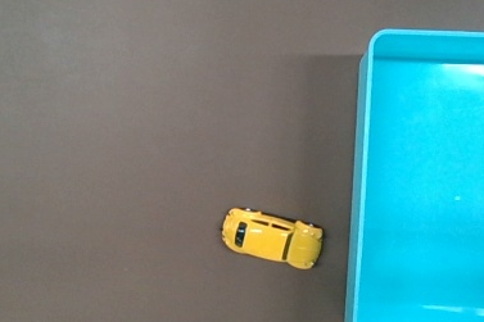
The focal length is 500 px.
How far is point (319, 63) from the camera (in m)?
0.52
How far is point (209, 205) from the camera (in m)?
0.54
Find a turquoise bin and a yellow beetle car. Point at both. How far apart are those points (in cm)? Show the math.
Turquoise bin: at (357, 220), depth: about 45.2 cm
Yellow beetle car: at (272, 239), depth: about 50.9 cm
Offset across the image: about 8.0 cm
Depth offset = 50.9 - 45.2 = 5.7 cm
Distance = sqrt(offset across the image^2 + depth offset^2) = sqrt(8.0^2 + 5.7^2) = 9.8 cm
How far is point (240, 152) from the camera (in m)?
0.53
